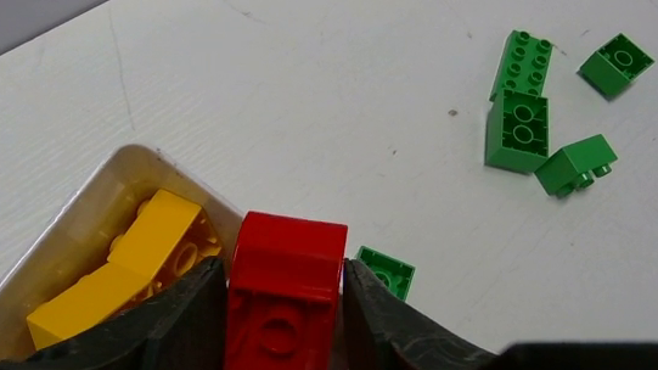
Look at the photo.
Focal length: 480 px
Question: Would a camera move just long enough to touch the small green brick at (522, 71) be too short to touch the red lego at (287, 263)?
1) yes 2) no
Answer: 2)

Question: After applying np.flipud to the image, which would appear lower, the small green brick at (522, 71) or the yellow brick at (103, 291)?
1) the yellow brick 2) the small green brick
Answer: 2)

Question: If this image loads line by line from the bottom up, which of the yellow brick at (103, 291) or the small green brick at (522, 71) appears on screen first?
1) the yellow brick 2) the small green brick
Answer: 1)

Question: Reading the image from its left edge, does the red lego at (287, 263) come later than the small green brick at (522, 71)?
1) no 2) yes
Answer: 1)

Question: From the camera's angle, does the small green brick at (522, 71) head right if it's pushed at the yellow brick at (103, 291)?
1) no 2) yes
Answer: 1)

Question: Imagine wiping the image blank with a sideways stroke beginning at the left border. Does the yellow brick at (103, 291) vanish ahead of the centre point?
1) no 2) yes
Answer: 2)

